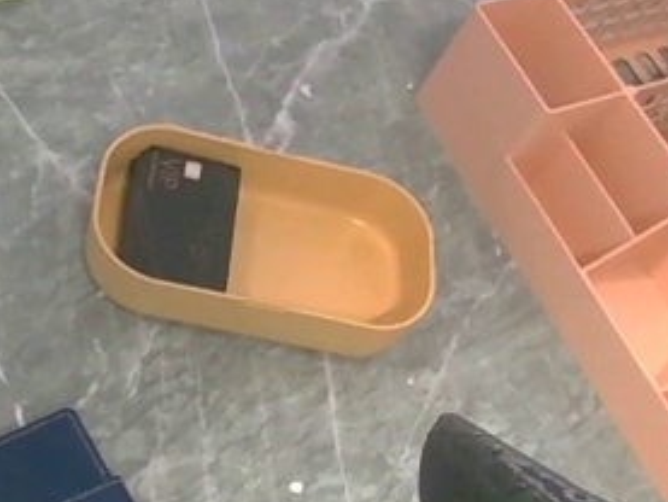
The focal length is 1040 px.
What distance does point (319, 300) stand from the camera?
598 millimetres

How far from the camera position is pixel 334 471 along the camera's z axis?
0.55m

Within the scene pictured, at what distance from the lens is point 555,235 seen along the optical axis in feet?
2.10

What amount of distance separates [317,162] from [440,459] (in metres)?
0.47

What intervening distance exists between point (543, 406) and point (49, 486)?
29.5 centimetres

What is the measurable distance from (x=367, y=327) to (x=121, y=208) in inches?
5.82

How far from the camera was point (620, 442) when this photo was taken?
0.63 m

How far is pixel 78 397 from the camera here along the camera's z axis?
519 mm

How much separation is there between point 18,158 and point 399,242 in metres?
0.23

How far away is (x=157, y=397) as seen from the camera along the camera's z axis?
53.6 cm

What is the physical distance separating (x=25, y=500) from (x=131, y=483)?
0.195 ft

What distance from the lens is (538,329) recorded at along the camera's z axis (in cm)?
65.2

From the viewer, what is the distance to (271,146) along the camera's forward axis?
650 mm

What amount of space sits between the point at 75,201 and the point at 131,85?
0.10m

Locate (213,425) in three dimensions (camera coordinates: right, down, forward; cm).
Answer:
(-6.4, 9.2, 54.0)

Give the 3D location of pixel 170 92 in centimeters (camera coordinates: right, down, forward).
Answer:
(-10.3, -9.8, 64.4)

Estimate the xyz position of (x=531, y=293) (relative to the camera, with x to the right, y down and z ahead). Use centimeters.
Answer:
(11.7, 2.7, 66.5)

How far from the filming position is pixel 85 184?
0.59m
